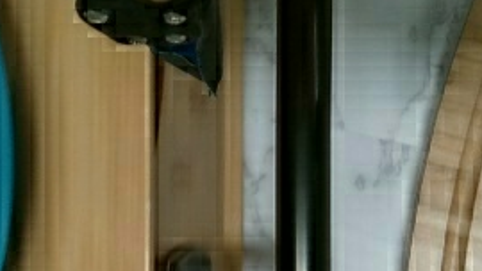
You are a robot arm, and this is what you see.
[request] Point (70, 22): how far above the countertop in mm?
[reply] roughly 127 millimetres
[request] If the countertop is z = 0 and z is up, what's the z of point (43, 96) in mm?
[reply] roughly 127 millimetres
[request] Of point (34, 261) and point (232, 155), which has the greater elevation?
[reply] point (34, 261)
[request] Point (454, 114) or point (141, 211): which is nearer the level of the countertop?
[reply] point (454, 114)
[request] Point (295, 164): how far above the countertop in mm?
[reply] roughly 87 millimetres
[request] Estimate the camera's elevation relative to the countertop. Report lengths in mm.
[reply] roughly 295 millimetres
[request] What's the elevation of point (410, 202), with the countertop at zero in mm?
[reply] roughly 0 millimetres
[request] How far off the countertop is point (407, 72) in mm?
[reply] roughly 0 millimetres
